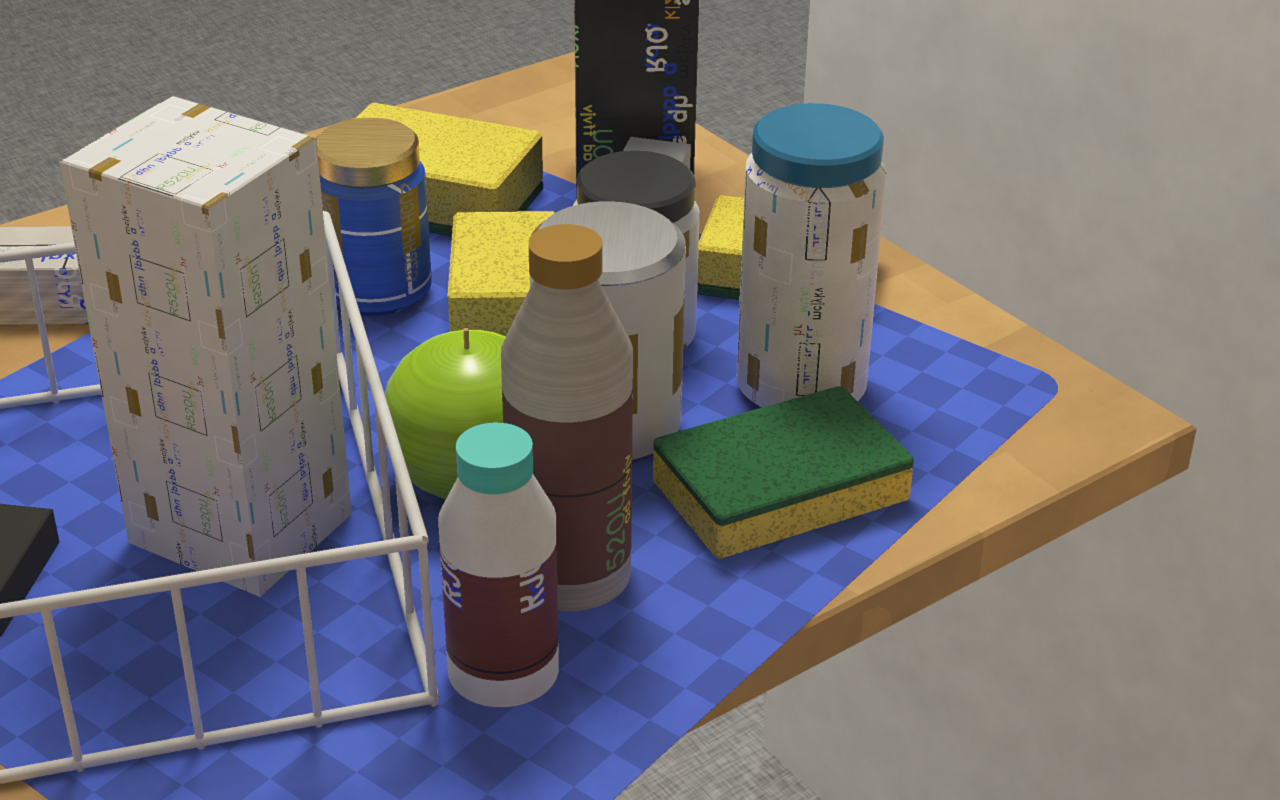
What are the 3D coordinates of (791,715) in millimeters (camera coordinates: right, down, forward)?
(144, 299, 1858)

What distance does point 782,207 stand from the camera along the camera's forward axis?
91.8cm

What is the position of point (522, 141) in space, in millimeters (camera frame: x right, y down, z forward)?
(-69, -152, 1150)

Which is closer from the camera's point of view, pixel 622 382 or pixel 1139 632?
pixel 622 382

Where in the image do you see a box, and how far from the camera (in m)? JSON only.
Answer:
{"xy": [212, 334], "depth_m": 0.796}

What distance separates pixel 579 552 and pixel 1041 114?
611mm

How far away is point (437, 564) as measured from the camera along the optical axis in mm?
893

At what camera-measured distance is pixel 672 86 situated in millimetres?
1103

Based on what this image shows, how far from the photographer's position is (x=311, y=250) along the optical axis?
0.83 meters

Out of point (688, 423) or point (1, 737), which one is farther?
point (688, 423)

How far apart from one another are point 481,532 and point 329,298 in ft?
0.48

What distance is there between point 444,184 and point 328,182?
105 millimetres

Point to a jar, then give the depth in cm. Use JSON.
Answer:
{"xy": [809, 252], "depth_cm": 92.6}

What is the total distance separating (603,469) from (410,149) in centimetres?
27.3

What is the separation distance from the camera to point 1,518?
0.88 meters

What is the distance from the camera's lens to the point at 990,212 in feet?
4.56

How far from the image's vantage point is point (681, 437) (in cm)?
93.1

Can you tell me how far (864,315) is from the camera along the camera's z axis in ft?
3.16

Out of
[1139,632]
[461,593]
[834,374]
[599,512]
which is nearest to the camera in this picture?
[461,593]
